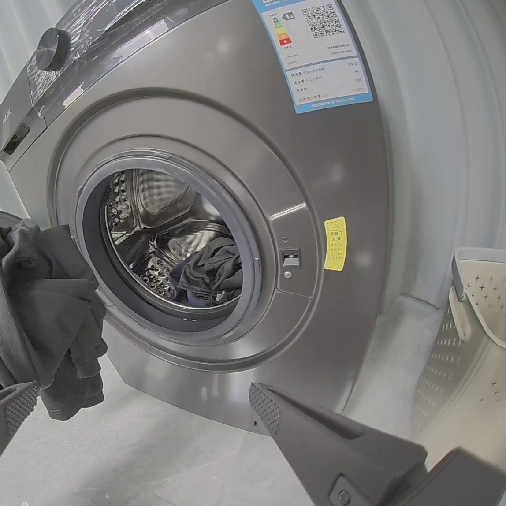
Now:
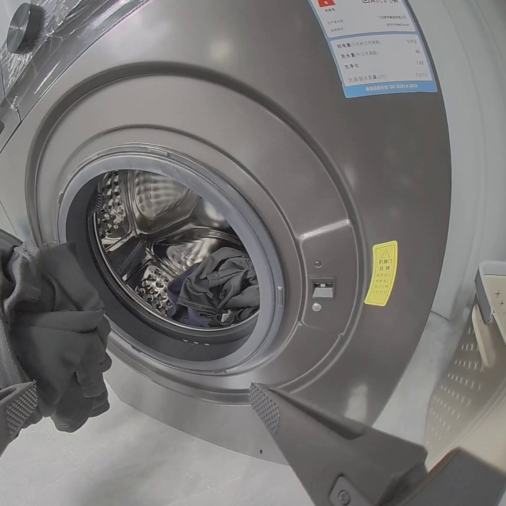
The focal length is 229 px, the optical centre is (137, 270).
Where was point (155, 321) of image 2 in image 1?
[157, 302]
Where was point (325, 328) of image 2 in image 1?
[296, 293]
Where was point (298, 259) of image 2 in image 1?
[270, 235]
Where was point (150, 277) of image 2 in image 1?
[153, 267]
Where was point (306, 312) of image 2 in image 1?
[280, 280]
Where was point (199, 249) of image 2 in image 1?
[198, 241]
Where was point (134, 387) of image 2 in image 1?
[138, 368]
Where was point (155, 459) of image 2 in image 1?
[158, 436]
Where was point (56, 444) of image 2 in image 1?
[62, 425]
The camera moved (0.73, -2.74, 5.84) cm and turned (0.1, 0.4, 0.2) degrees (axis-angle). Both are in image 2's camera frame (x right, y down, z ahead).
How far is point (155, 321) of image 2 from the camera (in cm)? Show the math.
Same point in image 1: (157, 302)
Lens distortion: small
With the camera's turn undone = (157, 302) rotated by (-0.1, -0.4, -0.2) degrees = (156, 302)
Disparity in y = 302 - 321 = -19 px
Pixels from centre = 302 - 270 = 32 px
Depth = (focal length · move down - pixels from centre · move ahead) / disparity = (229 · (-2.74) - 32 · 5.84) / (-19) = (-627.46 - 186.88) / (-19) = -814.34 / (-19) = 42.9 cm
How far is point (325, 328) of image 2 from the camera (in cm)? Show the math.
Same point in image 1: (296, 293)
Lens distortion: too large to triangulate
Depth by eye ≈ 17.0 cm
